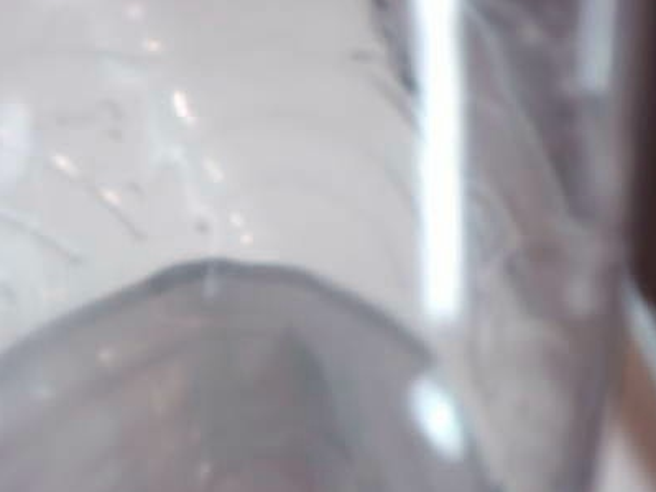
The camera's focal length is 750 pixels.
measured depth of the spot at (648, 170): 53 centimeters
distance from camera to the spot at (650, 209): 55 centimeters
depth to the spot at (617, 40): 52 centimeters
real distance the spot at (650, 209) to the spot at (617, 40): 12 centimeters
distance from camera to the spot at (637, 191): 54 centimeters
